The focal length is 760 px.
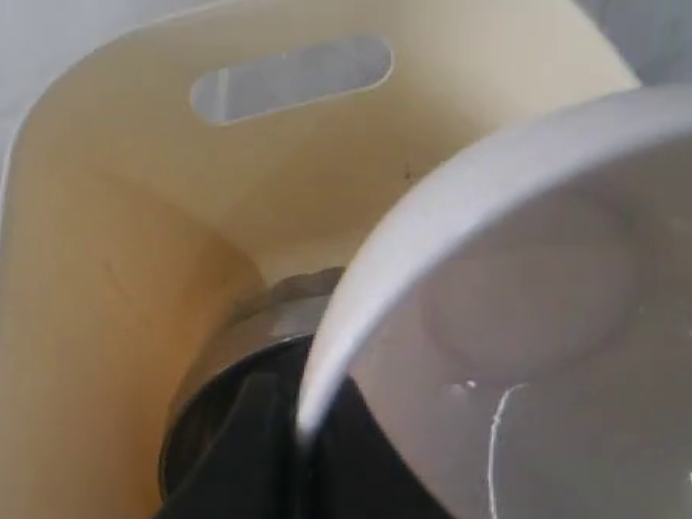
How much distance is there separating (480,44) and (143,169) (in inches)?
5.15

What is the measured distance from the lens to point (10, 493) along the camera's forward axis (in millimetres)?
167

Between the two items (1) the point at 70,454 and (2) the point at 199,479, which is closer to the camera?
(2) the point at 199,479

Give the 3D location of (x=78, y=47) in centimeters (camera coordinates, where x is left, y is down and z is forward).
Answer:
(12.0, -9.6, 33.3)

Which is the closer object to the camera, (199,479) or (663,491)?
(199,479)

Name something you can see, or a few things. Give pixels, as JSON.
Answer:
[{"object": "steel vessel", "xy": [238, 350]}]

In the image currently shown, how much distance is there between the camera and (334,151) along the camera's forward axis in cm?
32.3

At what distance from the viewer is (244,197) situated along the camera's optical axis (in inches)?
12.92

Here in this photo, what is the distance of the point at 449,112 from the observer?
302 mm

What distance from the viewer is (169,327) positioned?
304 millimetres

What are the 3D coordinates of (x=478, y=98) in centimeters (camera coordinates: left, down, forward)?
(-4.9, -6.0, 28.7)

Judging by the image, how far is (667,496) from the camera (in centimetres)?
15.5

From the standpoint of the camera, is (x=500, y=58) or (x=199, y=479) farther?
(x=500, y=58)

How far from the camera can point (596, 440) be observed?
161 millimetres

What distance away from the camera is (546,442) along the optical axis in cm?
16.3

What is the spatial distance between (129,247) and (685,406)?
0.195 metres

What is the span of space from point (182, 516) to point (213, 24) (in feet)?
0.684

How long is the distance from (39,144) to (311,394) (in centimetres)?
16.8
